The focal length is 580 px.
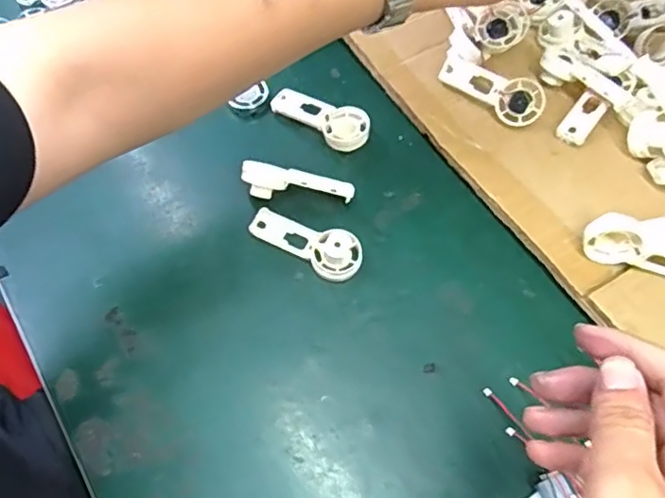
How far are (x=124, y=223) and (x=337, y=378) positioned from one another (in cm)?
21.6

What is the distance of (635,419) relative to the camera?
0.243 m

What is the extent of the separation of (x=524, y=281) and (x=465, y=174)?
104 millimetres

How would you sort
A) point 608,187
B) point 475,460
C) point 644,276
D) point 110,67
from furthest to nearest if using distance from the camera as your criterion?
point 608,187, point 644,276, point 475,460, point 110,67

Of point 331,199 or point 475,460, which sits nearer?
point 475,460

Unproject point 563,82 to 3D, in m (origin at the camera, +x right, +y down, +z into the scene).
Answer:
(0.214, -0.155, 0.555)

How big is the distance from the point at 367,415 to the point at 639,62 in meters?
0.398

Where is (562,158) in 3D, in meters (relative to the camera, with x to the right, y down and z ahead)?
(0.200, -0.079, 0.520)

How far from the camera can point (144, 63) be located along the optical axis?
31.9 centimetres

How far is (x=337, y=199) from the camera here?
1.593 feet

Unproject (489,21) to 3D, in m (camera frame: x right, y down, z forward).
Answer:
(0.143, -0.208, 0.541)

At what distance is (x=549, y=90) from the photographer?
21.73 inches

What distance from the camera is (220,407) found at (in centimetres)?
41.1

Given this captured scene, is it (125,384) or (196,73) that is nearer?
(196,73)

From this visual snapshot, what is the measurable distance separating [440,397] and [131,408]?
0.733 feet

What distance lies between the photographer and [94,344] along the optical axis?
1.397 ft

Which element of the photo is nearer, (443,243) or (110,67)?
(110,67)

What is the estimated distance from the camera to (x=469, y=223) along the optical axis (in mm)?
491

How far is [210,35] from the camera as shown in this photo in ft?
1.089

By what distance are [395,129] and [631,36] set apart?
0.845 feet

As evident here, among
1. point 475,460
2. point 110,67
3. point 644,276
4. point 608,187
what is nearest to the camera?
point 110,67

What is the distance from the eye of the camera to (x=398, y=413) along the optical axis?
41.9cm

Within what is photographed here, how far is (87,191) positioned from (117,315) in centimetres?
11.4
